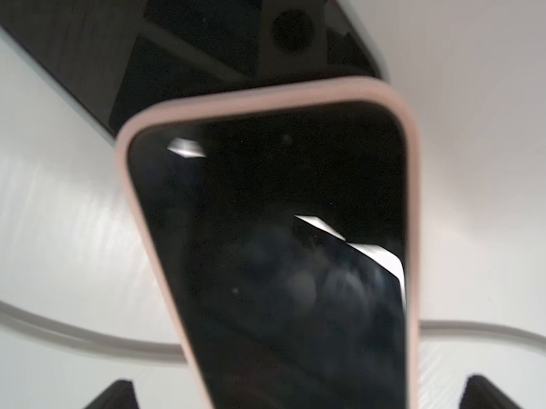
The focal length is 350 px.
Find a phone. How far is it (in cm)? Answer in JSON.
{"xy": [270, 180], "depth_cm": 9.3}
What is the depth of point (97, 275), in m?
0.128
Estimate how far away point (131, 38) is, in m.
0.092
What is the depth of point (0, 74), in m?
0.101
